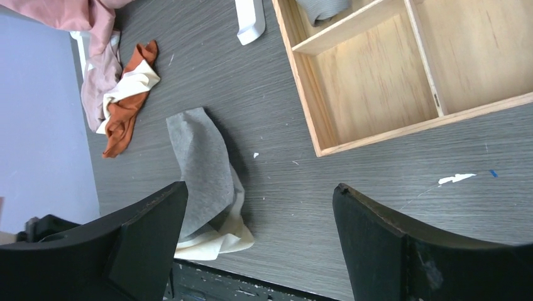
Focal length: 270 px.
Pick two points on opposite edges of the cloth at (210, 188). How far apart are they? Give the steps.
Physical span ~ 20.8 cm
Opposite edges: (206, 114), (215, 258)
Apparent span = sqrt((215 - 206)**2 + (258 - 114)**2) = 144 px
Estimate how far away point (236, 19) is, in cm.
37.6
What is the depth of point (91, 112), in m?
0.643
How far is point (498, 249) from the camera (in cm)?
4.5
